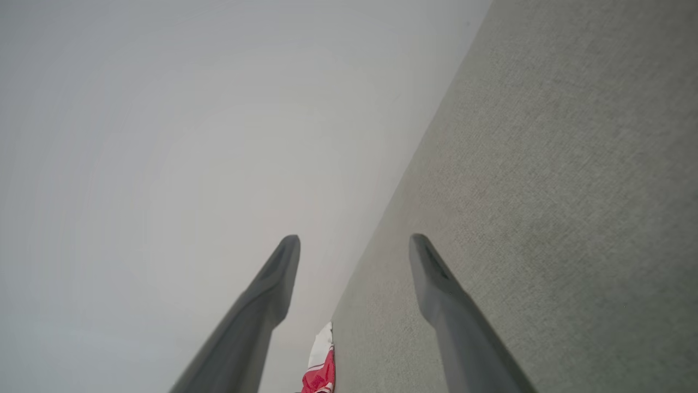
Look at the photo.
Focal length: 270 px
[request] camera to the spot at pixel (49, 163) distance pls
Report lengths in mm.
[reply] 497 mm.
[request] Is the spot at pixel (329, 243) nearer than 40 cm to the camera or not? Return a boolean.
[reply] False
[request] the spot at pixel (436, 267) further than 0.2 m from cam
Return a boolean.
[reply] False
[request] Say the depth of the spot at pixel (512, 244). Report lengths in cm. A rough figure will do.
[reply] 18 cm.
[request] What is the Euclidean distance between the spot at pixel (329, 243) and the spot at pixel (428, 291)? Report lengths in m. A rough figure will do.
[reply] 0.60 m.
